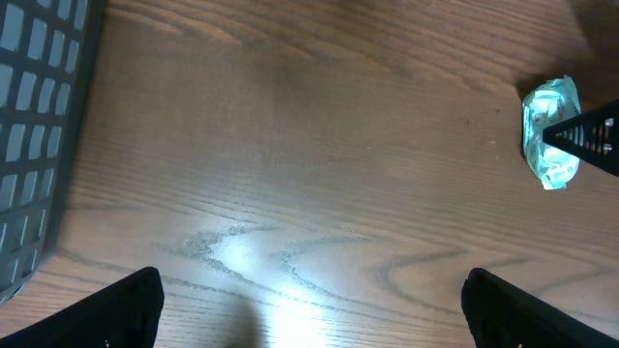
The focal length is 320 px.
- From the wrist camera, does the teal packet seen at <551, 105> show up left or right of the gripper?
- Right.
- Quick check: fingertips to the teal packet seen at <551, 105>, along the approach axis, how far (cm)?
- 25.3 cm.
